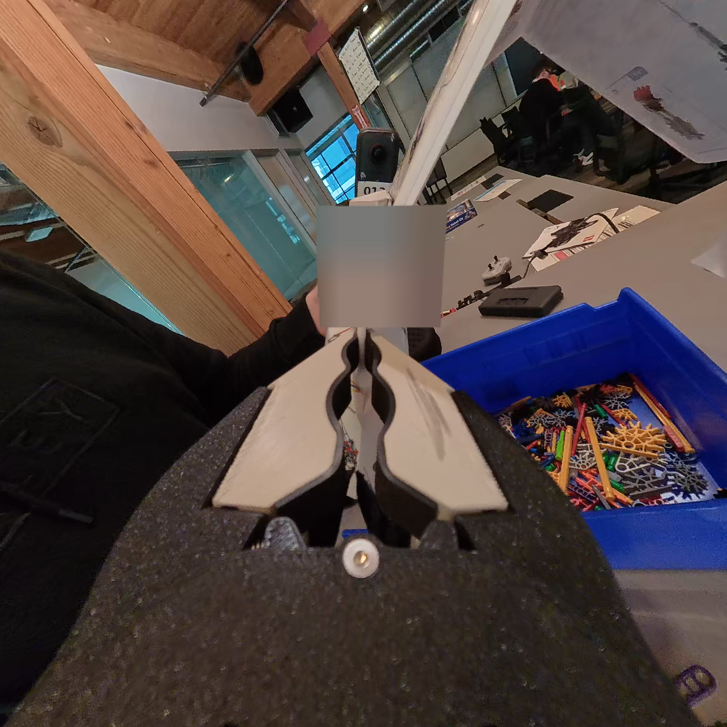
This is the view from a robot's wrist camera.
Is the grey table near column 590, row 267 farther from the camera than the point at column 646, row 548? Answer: Yes.
